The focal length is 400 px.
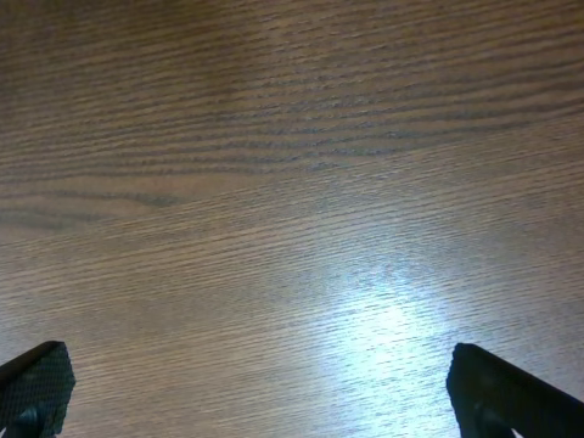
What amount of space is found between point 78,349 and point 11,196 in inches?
3.26

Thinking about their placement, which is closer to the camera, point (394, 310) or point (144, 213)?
point (144, 213)

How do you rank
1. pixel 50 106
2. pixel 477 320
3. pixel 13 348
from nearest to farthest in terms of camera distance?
pixel 50 106, pixel 13 348, pixel 477 320

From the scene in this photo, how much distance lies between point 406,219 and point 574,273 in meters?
0.098

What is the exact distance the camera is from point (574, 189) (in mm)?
205

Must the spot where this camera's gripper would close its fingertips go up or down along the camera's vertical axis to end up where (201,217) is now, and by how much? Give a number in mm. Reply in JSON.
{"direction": "up", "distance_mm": 35}

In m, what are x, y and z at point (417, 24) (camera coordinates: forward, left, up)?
(0.173, -0.053, 0.083)

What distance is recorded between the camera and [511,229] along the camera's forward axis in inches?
8.13

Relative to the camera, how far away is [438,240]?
203 mm

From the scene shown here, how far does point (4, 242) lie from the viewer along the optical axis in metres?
0.171

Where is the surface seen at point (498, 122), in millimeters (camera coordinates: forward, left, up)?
(191, -95, 45)

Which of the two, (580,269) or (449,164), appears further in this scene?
(580,269)

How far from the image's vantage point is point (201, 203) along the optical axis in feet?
0.590

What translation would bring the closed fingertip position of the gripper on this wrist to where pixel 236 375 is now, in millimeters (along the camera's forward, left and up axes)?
(113, 21, -49)

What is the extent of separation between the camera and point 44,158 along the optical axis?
0.164m

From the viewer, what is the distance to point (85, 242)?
0.177 metres

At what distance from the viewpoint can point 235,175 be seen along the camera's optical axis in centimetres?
17.9

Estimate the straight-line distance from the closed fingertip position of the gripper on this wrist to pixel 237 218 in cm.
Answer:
9.8

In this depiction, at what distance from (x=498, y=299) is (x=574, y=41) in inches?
4.96

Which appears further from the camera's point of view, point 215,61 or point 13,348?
point 13,348

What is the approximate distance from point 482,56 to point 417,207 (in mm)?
72

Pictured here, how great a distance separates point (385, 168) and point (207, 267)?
96 millimetres

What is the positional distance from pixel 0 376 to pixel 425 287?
0.609ft

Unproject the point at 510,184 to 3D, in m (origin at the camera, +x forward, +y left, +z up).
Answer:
(0.200, -0.105, 0.017)

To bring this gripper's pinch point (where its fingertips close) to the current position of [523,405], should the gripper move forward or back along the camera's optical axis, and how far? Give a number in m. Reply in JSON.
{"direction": "back", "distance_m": 0.022}

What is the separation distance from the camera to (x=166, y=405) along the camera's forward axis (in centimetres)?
20.7

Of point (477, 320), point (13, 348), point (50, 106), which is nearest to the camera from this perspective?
point (50, 106)
